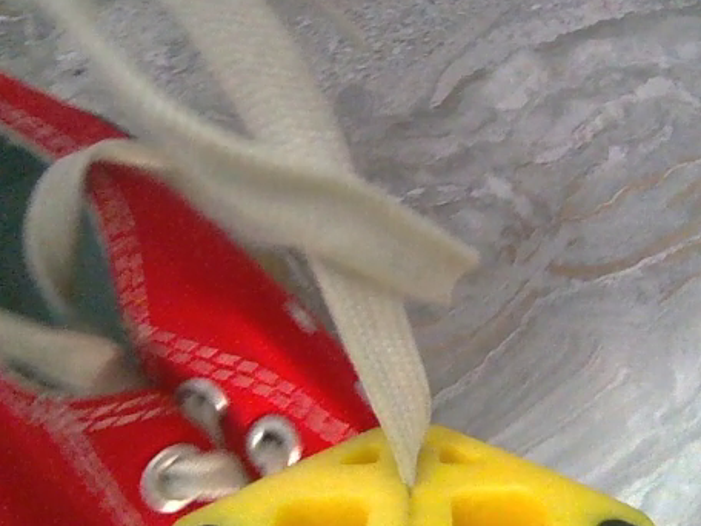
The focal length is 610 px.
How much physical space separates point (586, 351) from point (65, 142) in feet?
0.415

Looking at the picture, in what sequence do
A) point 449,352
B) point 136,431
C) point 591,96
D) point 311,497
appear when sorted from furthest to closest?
point 591,96
point 449,352
point 136,431
point 311,497

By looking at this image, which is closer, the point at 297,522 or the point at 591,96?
the point at 297,522

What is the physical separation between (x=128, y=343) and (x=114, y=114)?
0.108 metres

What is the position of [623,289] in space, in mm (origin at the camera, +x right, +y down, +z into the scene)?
(72, 7, 155)

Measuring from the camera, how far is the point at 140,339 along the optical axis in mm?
107

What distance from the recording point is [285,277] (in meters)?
0.165

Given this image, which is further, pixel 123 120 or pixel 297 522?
pixel 123 120

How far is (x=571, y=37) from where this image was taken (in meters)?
0.184

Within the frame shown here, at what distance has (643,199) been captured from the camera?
0.534 ft

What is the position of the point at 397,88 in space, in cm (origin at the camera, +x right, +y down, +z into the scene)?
(1.5, -5.4, 18.3)

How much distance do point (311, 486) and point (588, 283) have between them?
0.108 meters

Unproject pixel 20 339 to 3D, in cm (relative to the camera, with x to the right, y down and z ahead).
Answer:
(-5.3, 1.2, 10.2)

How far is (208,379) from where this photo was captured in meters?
0.108

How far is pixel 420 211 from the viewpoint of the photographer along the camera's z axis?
16.8 cm

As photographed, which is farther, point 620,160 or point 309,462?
point 620,160

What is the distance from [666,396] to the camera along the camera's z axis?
0.145m

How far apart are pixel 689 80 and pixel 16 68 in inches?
8.41

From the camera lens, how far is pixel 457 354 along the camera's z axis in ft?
0.503

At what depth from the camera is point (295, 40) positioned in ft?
0.635

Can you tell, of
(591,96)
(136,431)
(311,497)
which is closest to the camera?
(311,497)

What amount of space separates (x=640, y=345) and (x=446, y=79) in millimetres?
96

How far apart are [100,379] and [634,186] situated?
14.2 centimetres
